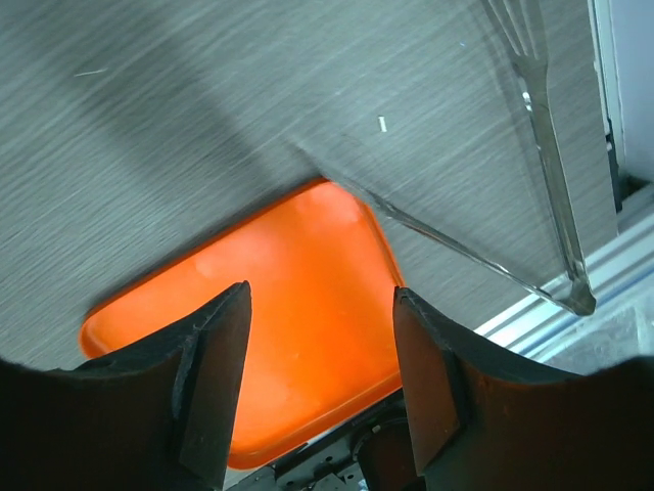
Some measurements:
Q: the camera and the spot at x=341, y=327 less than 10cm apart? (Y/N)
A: N
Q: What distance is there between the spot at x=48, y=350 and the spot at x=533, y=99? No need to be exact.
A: 33cm
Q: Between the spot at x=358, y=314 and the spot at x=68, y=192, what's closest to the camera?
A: the spot at x=68, y=192
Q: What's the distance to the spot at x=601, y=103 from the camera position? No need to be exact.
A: 26cm
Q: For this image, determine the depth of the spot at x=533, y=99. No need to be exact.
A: 24cm
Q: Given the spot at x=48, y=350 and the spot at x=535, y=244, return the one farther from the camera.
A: the spot at x=535, y=244
